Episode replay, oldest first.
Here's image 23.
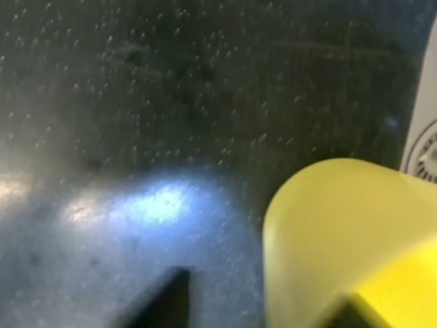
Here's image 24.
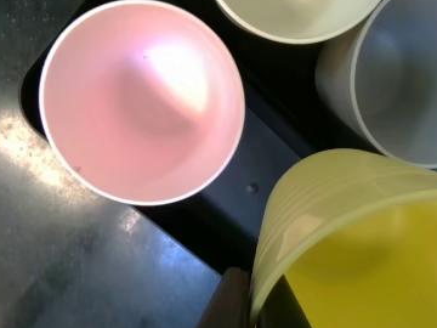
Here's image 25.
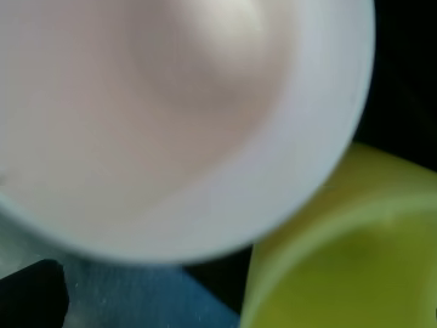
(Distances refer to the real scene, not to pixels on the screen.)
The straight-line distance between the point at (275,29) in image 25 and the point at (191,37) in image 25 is 3.0 centimeters.
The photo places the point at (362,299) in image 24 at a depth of 14.3 centimeters.
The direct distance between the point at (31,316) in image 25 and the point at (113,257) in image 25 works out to 2.8 centimeters.
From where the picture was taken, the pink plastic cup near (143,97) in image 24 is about 22.4 centimeters away.
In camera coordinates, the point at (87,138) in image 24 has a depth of 16.8 centimeters.
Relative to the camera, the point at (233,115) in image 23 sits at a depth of 13.7 centimeters.
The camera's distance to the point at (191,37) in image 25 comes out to 14.1 centimeters.
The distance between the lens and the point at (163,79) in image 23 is 12.9 centimeters.
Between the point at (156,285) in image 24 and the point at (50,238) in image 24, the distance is 7.2 centimeters.
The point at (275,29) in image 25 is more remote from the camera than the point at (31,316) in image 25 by 4.8 centimeters.
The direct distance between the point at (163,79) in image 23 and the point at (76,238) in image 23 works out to 6.3 centimeters.
